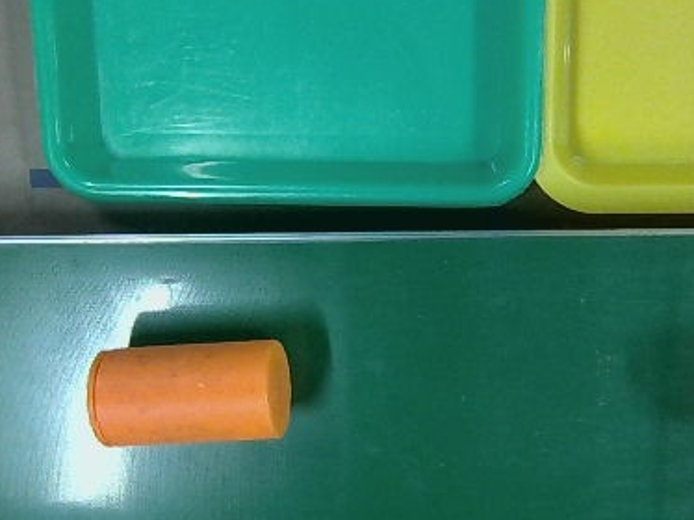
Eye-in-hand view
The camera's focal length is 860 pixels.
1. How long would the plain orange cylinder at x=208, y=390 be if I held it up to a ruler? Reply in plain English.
Around 89 millimetres long.
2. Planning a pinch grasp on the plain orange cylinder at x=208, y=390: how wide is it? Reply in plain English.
Around 44 millimetres, I'd say.
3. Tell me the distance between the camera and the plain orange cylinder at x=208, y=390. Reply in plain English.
387 millimetres from the camera.
